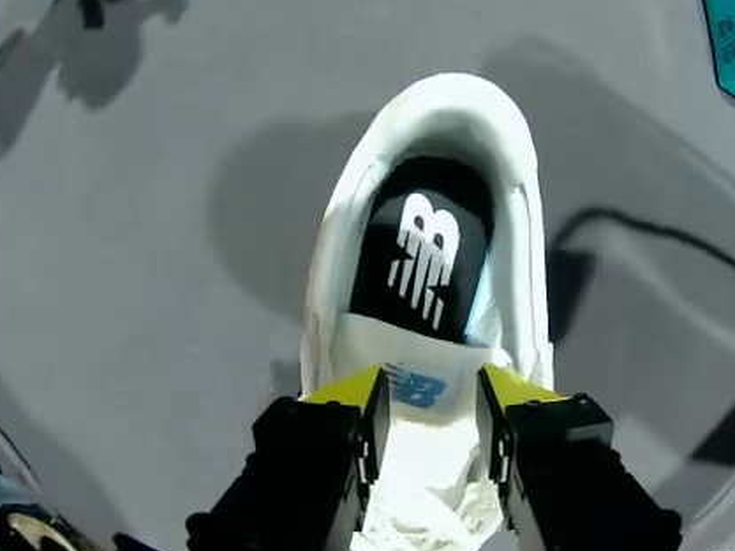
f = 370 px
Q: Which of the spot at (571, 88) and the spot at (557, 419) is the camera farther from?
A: the spot at (571, 88)
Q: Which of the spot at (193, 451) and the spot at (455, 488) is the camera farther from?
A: the spot at (193, 451)
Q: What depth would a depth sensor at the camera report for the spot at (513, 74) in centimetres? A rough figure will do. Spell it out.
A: twenty centimetres
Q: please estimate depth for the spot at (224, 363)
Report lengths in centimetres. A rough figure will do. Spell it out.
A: twenty-two centimetres
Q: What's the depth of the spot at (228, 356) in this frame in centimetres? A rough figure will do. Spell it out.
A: twenty-two centimetres
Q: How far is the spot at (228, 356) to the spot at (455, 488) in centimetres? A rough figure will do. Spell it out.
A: fifteen centimetres
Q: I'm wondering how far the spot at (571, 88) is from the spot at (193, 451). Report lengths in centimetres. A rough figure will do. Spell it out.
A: thirty-six centimetres
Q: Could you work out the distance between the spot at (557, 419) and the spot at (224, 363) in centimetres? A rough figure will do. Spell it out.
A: nineteen centimetres
